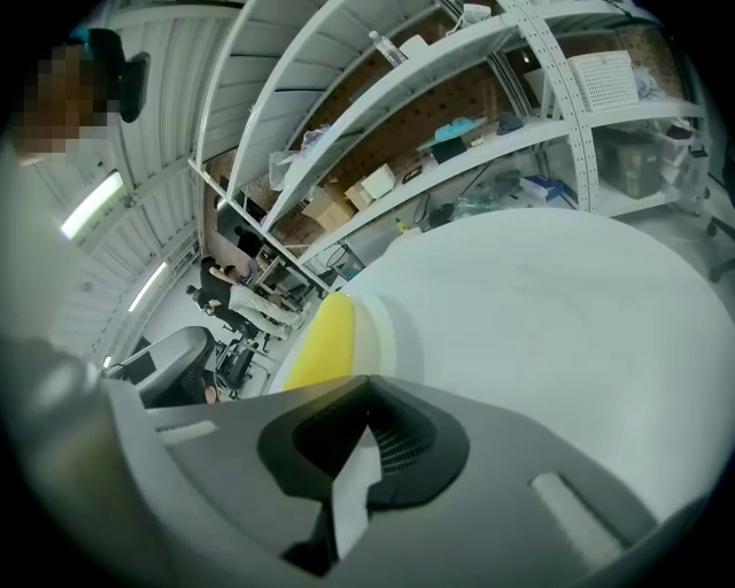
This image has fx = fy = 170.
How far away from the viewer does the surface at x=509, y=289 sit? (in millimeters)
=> 110 mm
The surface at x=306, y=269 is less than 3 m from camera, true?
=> yes
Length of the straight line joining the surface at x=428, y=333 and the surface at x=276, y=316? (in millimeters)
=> 1990 mm
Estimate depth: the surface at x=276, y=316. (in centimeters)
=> 178.1 cm
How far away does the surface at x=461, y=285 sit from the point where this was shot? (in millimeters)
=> 143 mm
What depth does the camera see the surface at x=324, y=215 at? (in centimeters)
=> 101.5 cm
